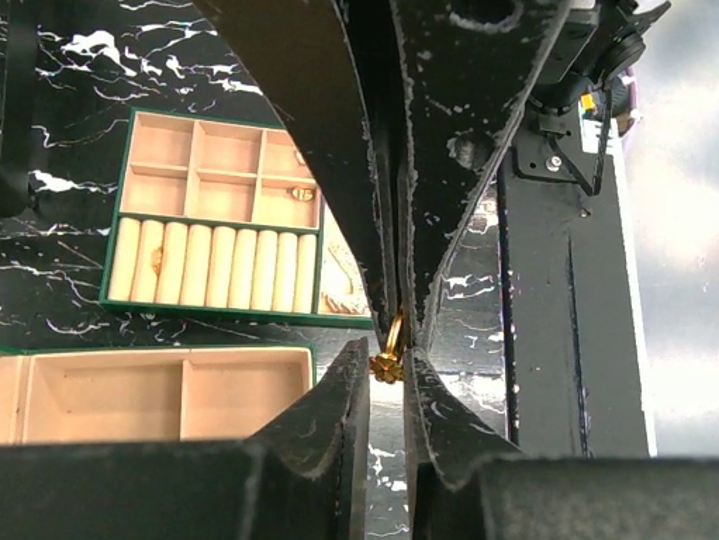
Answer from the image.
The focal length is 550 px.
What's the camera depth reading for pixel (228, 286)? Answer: The depth is 40.8 cm.
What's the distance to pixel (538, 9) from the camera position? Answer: About 6.3 cm from the camera.
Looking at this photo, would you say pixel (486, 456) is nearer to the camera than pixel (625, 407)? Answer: Yes
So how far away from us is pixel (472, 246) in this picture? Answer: It's 47.3 cm away.
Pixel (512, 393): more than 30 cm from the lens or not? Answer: Yes
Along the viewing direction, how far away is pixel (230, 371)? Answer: Maybe 40.2 cm.
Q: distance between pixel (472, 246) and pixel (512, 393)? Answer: approx 12.9 cm
